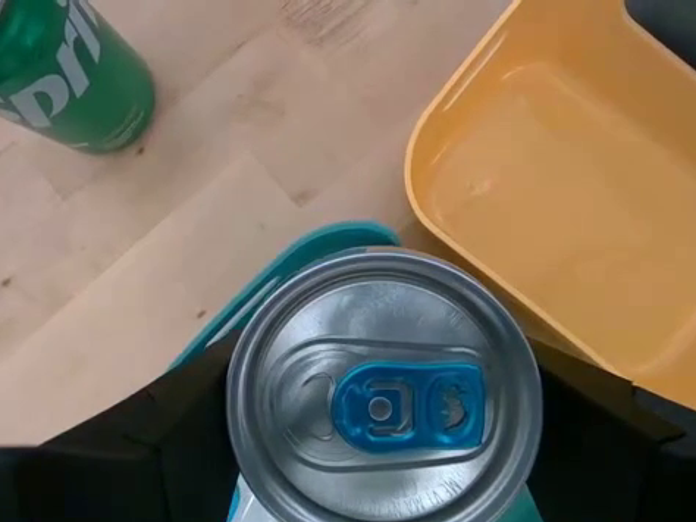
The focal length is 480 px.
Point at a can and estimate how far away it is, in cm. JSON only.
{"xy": [383, 403], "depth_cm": 7.9}
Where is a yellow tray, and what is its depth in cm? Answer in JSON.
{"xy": [598, 178], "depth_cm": 27.4}
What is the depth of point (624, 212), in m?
0.273
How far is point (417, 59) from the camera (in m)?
0.278
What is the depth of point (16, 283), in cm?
28.3
